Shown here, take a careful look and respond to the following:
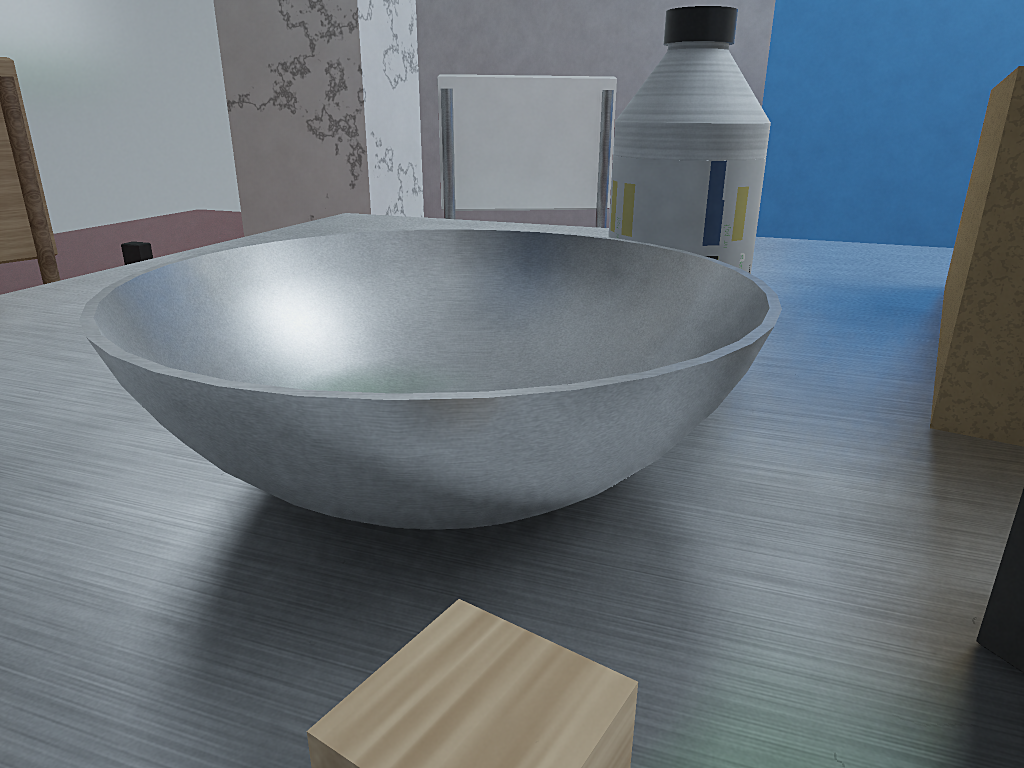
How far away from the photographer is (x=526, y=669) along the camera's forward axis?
10.0 cm

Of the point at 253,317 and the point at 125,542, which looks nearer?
the point at 125,542

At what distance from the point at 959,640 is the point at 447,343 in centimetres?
19.7

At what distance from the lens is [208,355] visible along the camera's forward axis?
227 mm

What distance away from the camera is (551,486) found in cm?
15.1

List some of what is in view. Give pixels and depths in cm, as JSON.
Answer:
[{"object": "bottle", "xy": [692, 146], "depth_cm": 28.9}]

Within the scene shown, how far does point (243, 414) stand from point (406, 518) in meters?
0.045

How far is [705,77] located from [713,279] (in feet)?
0.359

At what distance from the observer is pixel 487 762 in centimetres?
8.6

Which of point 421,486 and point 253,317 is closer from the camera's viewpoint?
point 421,486

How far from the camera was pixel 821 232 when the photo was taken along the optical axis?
1864 mm

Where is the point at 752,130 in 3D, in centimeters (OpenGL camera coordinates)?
(10.0, 10.6, -29.2)

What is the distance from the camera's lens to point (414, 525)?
16.5 centimetres

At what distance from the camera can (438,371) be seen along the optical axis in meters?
0.280

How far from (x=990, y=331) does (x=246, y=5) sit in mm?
1451

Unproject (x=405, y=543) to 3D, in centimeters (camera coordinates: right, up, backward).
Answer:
(-2.8, -4.2, -18.4)

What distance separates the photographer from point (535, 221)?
12.293 feet

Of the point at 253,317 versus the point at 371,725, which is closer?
the point at 371,725
